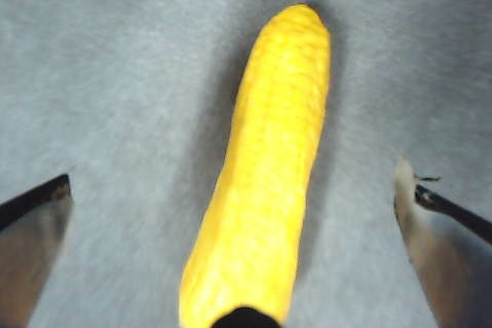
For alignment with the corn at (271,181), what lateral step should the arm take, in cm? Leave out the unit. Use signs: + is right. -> 1.2
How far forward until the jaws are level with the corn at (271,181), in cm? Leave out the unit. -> 2.8
